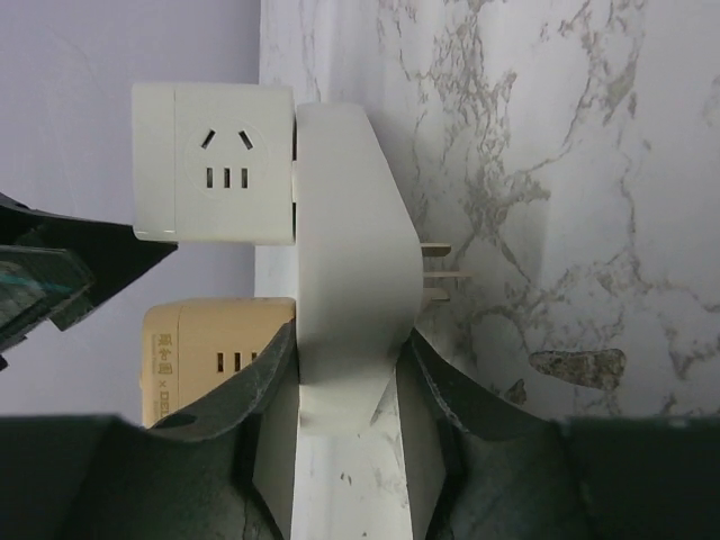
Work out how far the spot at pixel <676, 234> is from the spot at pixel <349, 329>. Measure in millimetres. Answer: 73 mm
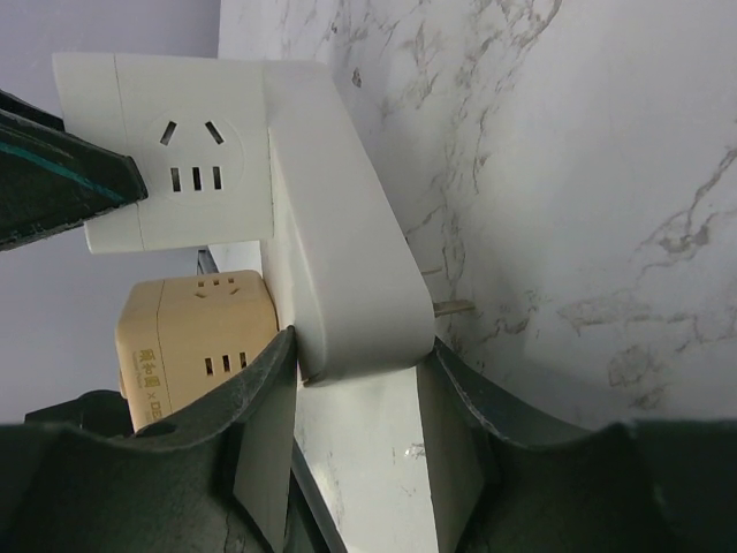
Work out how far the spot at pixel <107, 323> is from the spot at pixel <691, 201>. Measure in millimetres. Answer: 668 mm
